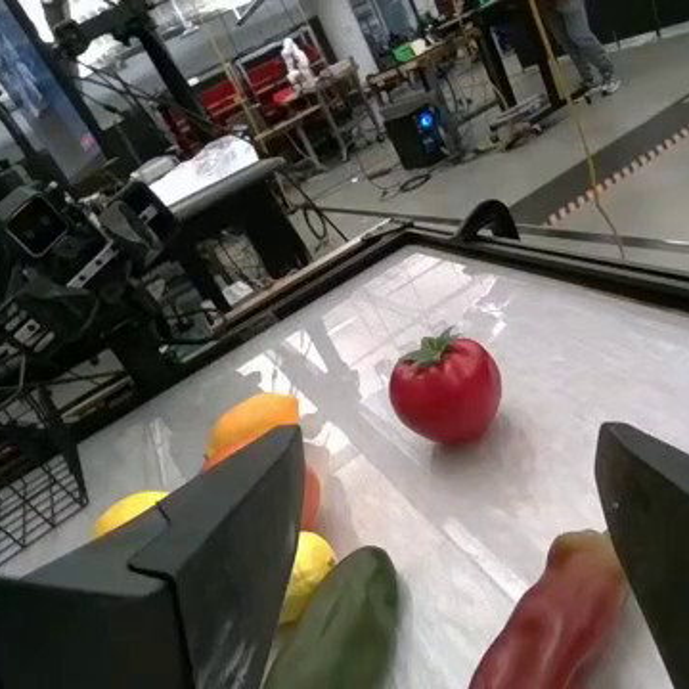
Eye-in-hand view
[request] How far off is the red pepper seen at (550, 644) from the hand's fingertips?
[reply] 16.3 cm
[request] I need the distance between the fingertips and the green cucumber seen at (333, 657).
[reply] 20.1 cm
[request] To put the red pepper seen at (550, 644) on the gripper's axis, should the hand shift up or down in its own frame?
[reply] down
